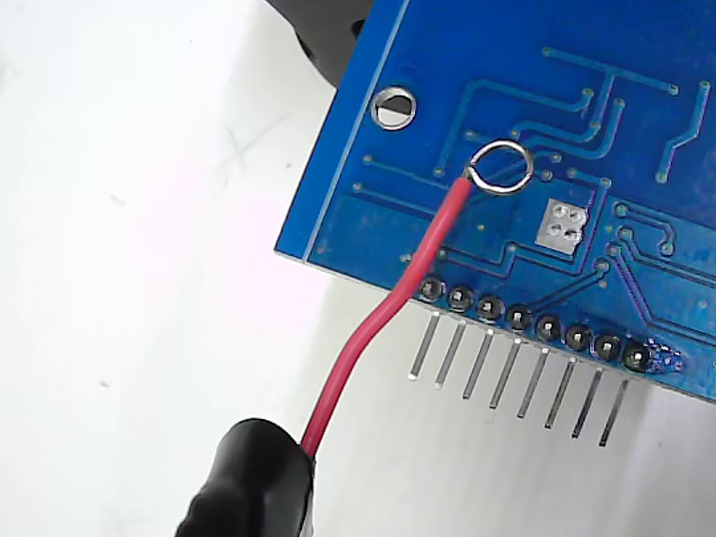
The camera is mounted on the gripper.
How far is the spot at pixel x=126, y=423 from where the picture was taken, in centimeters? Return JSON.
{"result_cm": 26.5}
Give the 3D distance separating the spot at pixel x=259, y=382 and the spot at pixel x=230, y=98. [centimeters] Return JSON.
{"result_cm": 8.7}
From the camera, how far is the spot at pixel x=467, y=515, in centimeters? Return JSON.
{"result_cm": 23.3}
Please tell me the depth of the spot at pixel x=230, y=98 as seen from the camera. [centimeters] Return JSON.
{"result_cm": 27.5}
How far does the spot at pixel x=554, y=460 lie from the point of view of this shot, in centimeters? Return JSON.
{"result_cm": 22.9}
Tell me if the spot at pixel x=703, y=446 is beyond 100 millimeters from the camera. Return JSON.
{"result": true}
